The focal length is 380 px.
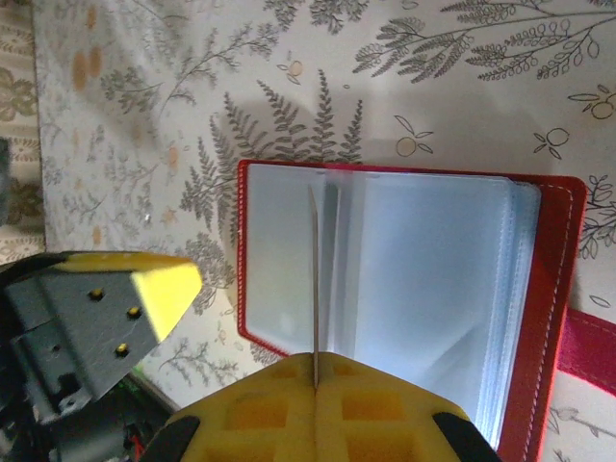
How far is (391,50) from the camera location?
152mm

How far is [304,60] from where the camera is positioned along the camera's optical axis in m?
0.181

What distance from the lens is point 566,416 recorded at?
123 millimetres

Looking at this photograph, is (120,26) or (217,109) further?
(120,26)

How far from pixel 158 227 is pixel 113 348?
0.140 m

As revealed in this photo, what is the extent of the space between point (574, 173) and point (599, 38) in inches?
1.54

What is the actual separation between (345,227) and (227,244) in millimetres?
97

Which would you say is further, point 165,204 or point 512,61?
point 165,204

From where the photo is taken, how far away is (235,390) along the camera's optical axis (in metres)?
0.073

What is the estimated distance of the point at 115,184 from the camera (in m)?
0.336

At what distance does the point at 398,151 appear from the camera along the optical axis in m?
0.154

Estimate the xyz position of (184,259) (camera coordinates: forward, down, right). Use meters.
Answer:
(0.202, 0.015, -0.068)

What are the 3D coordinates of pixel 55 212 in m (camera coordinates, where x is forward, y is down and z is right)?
(0.458, -0.023, -0.315)

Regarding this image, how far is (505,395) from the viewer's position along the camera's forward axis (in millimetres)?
129

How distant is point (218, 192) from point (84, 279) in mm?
97

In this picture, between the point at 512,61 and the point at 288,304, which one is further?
the point at 288,304

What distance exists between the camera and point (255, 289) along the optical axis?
204 mm

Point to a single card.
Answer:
(315, 279)
